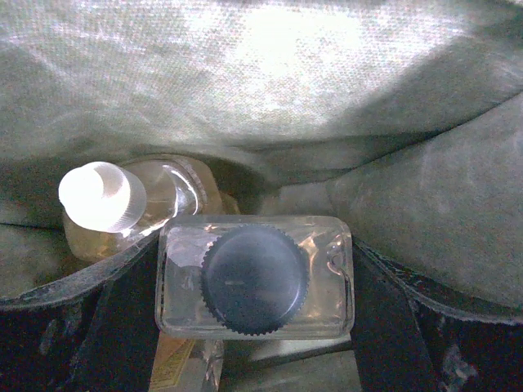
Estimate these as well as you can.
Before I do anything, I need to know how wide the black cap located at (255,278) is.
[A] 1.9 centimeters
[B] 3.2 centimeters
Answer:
B
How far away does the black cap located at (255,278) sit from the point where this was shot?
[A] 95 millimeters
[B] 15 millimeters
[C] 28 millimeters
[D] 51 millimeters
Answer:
A
